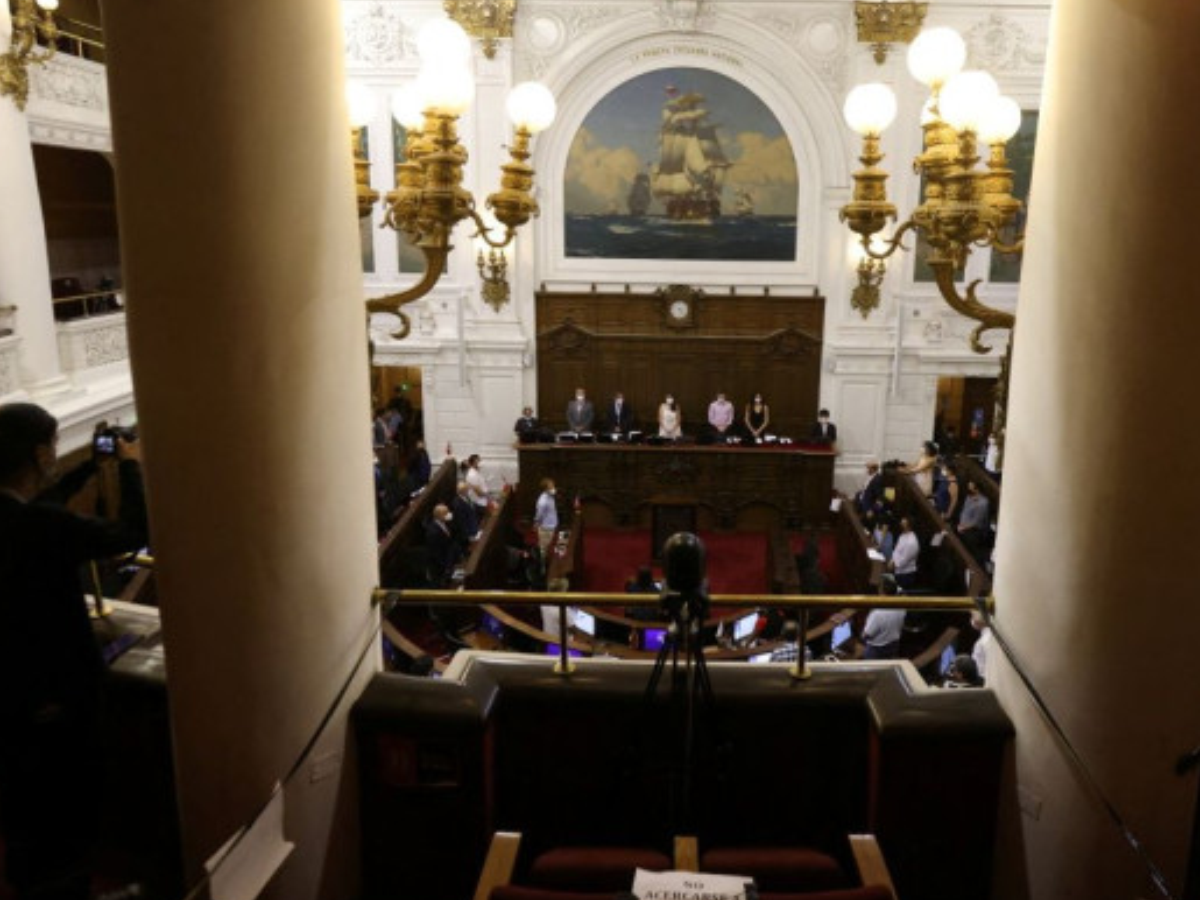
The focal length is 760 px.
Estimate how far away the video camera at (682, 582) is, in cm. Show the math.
Opposite edges: (682, 531), (686, 620)
Actual size ~ 23.1 cm
Apparent size = sqrt((686 - 682)**2 + (620 - 531)**2) = 89 px
Depth = focal length * actual size / apparent size = 760 * 23.1 / 89 = 197.3 cm
